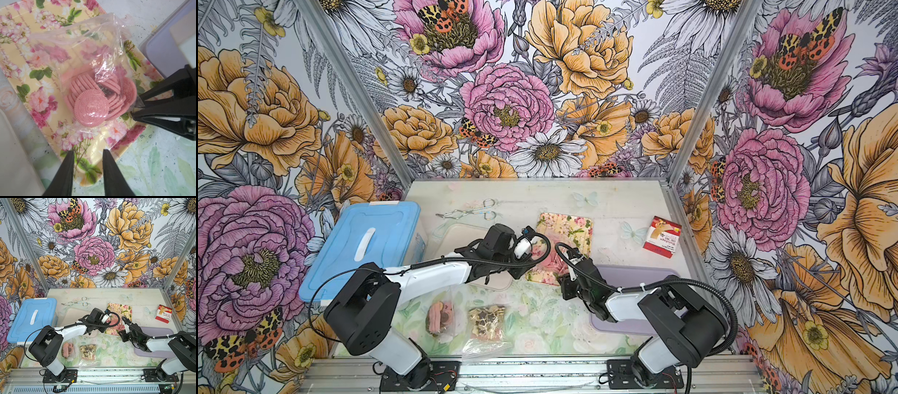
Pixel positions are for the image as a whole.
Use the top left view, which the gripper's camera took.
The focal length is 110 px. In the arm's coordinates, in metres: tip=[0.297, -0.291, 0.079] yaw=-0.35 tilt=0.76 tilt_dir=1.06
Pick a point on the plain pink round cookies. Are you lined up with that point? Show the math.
Plain pink round cookies: at (89, 108)
Where the gripper would land if it went straight down: (82, 144)
Offset right in the picture ≈ 0.004 m
Offset up in the picture ≈ 0.043 m
Picture right, in the arm's axes = (cos(yaw), sin(yaw)) = (cos(-0.35), sin(-0.35)) = (0.939, -0.343)
Picture up, in the arm's axes = (-sin(yaw), cos(yaw)) = (0.343, 0.939)
Move = offset right × picture right + offset up × picture up = 0.004 × (0.939, -0.343) + 0.043 × (0.343, 0.939) = (0.019, 0.039) m
Target = tip + move = (0.297, -0.291) + (0.019, 0.039) = (0.316, -0.252) m
Distance to move = √(0.019² + 0.039²) = 0.043 m
Lined up (within 0.02 m)? 0.043 ≥ 0.02, so no
